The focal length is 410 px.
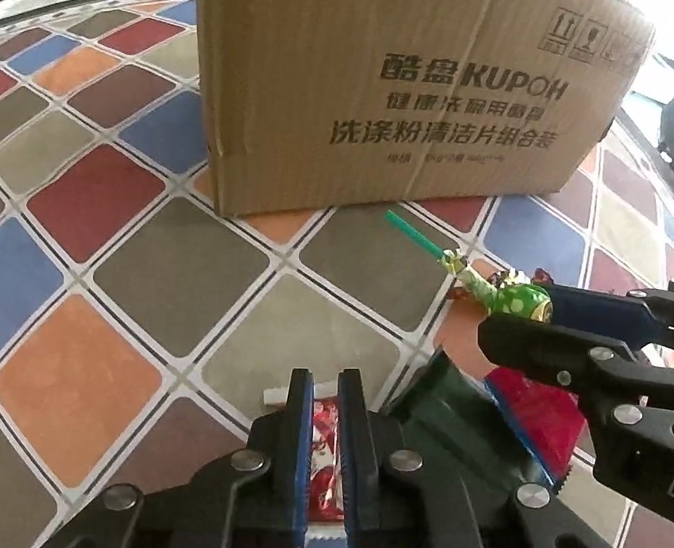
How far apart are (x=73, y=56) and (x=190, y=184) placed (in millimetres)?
227

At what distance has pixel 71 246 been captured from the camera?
18.1cm

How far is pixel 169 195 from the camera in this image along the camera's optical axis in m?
0.208

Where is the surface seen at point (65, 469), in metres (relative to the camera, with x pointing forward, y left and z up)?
(0.127, 0.110, -0.079)

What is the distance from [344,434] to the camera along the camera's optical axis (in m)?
0.088

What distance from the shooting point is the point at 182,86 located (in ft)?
0.866

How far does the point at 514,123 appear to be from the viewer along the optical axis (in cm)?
18.6

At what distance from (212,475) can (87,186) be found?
198 mm

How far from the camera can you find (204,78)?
13.2 centimetres

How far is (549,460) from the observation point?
140 mm

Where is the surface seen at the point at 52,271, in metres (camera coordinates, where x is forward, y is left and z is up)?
(0.172, 0.142, 0.001)

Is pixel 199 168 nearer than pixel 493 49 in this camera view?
No

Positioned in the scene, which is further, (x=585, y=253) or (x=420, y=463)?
(x=585, y=253)

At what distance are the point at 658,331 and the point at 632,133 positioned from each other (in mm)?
378

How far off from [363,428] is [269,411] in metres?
0.080

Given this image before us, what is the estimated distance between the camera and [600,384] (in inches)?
3.41

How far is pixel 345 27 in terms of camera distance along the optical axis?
0.411 feet

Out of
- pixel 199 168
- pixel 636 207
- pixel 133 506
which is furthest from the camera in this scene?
pixel 636 207

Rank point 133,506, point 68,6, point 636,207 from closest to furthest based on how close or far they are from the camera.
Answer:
1. point 133,506
2. point 636,207
3. point 68,6

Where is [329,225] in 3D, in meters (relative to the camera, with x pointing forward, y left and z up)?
(0.213, 0.004, 0.025)

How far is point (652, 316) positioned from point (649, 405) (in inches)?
1.97

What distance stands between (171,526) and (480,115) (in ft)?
0.636
